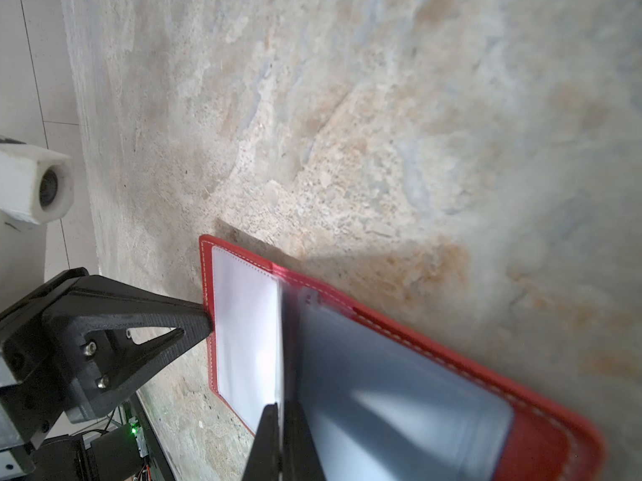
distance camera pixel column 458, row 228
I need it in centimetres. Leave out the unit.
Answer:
7.7
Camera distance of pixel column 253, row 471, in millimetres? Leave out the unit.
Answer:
61
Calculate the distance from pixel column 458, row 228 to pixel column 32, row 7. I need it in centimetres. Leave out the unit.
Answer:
66.2
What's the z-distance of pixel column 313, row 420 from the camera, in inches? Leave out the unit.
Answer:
4.5
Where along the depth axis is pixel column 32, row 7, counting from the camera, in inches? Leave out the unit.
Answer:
15.6
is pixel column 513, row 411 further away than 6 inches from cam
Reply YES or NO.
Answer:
NO.
